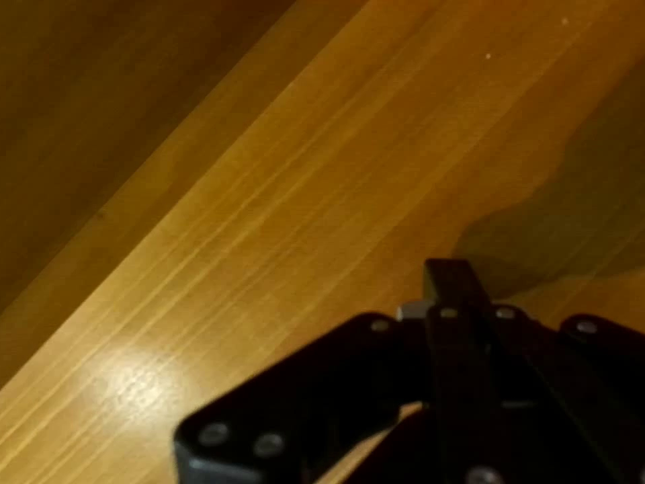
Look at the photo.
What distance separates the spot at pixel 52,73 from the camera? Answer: Roughly 455 mm.
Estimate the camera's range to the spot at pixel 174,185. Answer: I'd estimate 479 mm.
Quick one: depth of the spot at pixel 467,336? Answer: The camera is 112 mm from the spot at pixel 467,336.
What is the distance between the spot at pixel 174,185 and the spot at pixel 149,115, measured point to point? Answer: Roughly 86 mm.
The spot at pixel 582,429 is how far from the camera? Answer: 78 mm or so.
